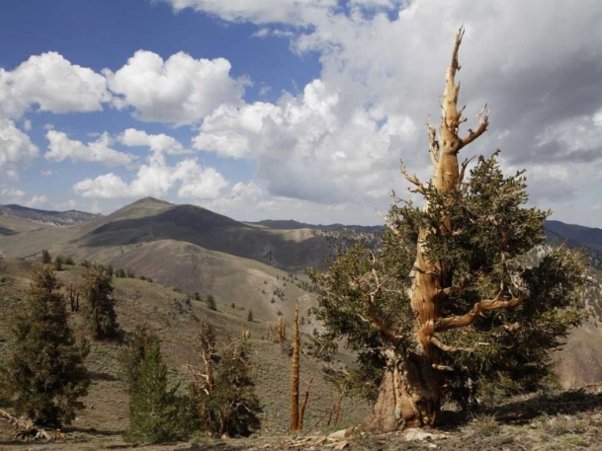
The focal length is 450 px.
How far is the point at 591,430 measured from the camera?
9512 mm

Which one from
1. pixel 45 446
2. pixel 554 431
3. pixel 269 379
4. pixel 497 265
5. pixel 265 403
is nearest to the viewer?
pixel 554 431

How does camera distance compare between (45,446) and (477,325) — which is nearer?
(477,325)

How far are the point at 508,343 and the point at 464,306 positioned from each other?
2.16 m

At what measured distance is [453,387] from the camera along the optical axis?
49.6ft

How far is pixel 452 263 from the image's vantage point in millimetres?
13792

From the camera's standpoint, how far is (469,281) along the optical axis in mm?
13725

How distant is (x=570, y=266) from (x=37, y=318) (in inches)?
1379

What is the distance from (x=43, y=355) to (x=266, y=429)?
2248cm

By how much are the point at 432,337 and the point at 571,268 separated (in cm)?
492

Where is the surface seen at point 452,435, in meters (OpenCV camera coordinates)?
(4.14, 5.75, 11.88)

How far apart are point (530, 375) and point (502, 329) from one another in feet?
14.6

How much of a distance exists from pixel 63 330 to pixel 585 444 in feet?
115

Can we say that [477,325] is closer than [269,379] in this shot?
Yes

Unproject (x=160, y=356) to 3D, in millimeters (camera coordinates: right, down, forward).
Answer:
(-10192, 9639, 33287)

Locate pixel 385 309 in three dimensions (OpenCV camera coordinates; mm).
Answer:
(2682, 2672, 13970)

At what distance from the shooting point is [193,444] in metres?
18.4

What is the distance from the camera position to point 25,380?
108ft

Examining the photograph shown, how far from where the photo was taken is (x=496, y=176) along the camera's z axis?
13772 millimetres

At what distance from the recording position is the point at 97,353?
2556 inches

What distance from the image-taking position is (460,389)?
15.4 meters

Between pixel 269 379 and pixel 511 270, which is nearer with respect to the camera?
pixel 511 270

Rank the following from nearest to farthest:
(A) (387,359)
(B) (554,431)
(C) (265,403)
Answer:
1. (B) (554,431)
2. (A) (387,359)
3. (C) (265,403)
